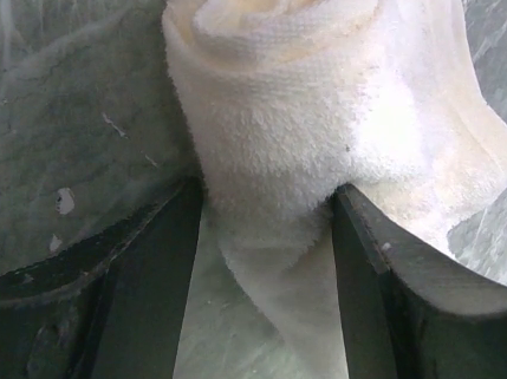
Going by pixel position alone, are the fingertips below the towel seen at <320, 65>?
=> yes
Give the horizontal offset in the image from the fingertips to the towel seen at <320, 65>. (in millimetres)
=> right by 15 mm
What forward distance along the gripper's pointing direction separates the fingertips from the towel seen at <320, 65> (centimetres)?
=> 0.6 cm
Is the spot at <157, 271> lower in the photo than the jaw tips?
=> yes
